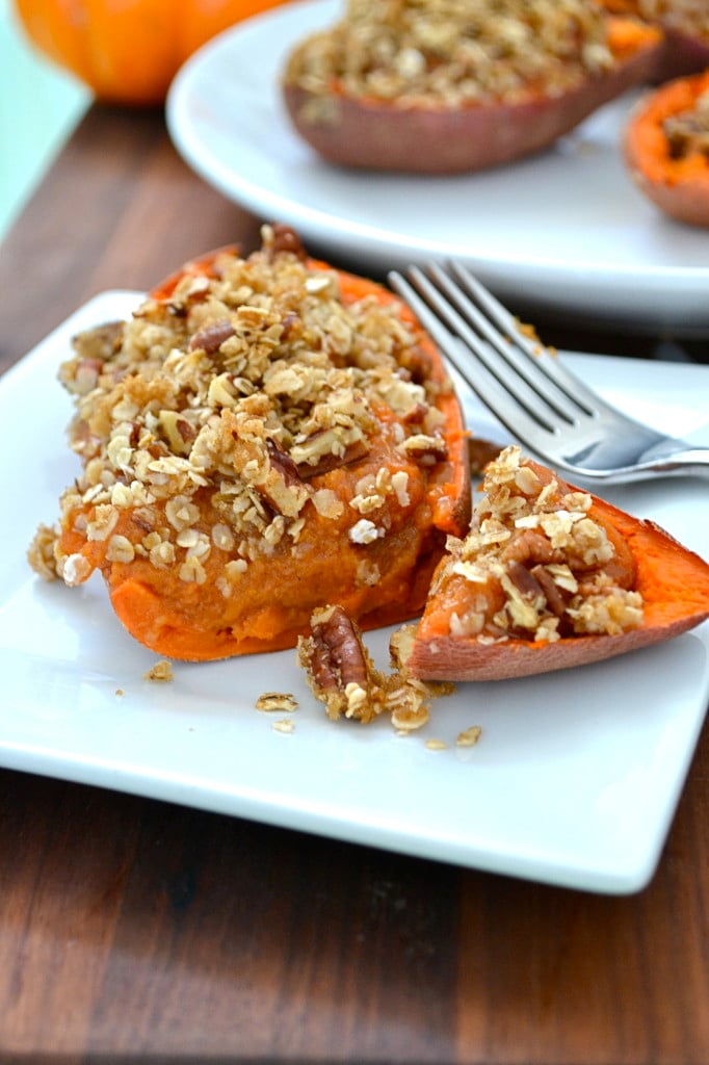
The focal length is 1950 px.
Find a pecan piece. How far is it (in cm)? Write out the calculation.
Pixel: (340, 666)
Endpoints: (317, 609), (360, 720)
Apparent size = √((360 - 317)² + (720 - 609)²) = 119 px
Actual size ≈ 2.0 cm
Depth = focal length · actual size / apparent size = 1950 · 2.0 / 119 = 32.8 cm
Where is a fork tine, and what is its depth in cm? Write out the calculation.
Pixel: (484, 354)
Endpoints: (412, 266), (555, 426)
Apparent size = √((555 - 412)² + (426 - 266)²) = 215 px
Actual size ≈ 4.4 cm
Depth = focal length · actual size / apparent size = 1950 · 4.4 / 215 = 39.9 cm
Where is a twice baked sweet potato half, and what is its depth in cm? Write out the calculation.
Pixel: (259, 457)
Endpoints: (68, 581), (431, 342)
Apparent size = √((431 - 68)² + (581 - 342)²) = 435 px
Actual size ≈ 7.8 cm
Depth = focal length · actual size / apparent size = 1950 · 7.8 / 435 = 35.0 cm
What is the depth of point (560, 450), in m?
0.379
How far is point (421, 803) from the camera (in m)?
0.302
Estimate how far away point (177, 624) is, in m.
0.341
